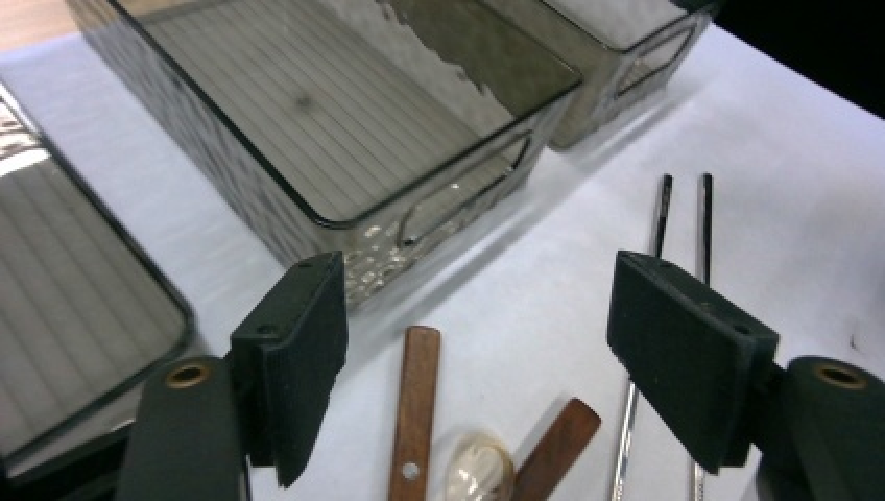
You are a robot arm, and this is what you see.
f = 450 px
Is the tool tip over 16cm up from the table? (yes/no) No.
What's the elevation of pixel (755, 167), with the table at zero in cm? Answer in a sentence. It's 0.0cm up.
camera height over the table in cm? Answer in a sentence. The camera is at 20.1cm.
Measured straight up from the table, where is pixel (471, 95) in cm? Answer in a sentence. It's 2.3cm up.
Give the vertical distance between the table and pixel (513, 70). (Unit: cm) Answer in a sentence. It's 5.5cm up.
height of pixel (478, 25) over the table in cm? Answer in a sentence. Its height is 6.4cm.
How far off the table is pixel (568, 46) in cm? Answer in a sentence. It's 6.5cm up.
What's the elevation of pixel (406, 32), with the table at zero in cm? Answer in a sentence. Its height is 2.8cm.
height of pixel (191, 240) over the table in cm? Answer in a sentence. Its height is 0.0cm.
